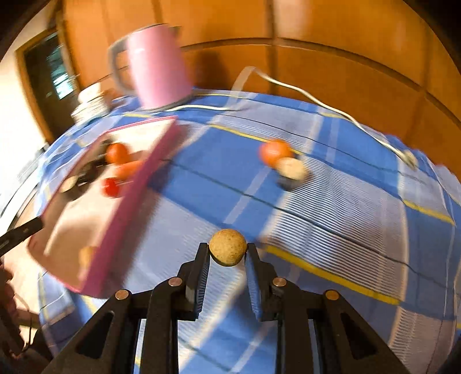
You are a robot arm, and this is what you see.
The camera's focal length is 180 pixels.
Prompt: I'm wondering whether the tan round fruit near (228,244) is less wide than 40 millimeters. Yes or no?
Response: Yes

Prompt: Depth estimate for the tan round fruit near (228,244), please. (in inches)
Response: Approximately 4.3 inches.

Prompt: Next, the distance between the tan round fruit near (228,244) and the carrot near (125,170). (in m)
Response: About 0.182 meters, straight-line.

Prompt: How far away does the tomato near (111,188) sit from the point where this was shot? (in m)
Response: Approximately 0.186 meters.

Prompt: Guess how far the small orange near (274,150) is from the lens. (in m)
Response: 0.195 meters from the camera.

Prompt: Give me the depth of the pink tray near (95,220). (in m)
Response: 0.178 meters.

